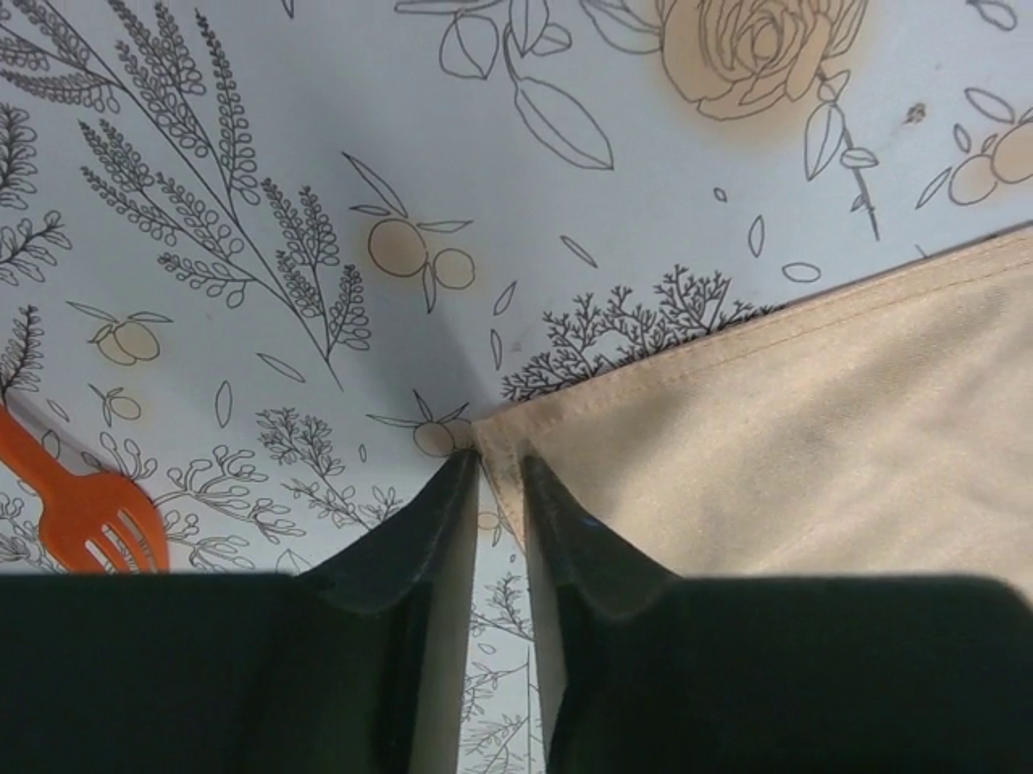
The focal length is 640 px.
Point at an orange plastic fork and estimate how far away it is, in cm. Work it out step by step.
Pixel: (87, 508)
Endpoints: (49, 550), (91, 475)
Apparent size = √((91 - 49)² + (550 - 475)²) = 86 px
True size ≈ 1.9 cm
Depth = focal length · true size / apparent size = 640 · 1.9 / 86 = 14.1 cm
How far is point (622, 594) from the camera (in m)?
0.071
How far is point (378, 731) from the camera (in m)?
0.054
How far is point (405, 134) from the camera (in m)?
0.104
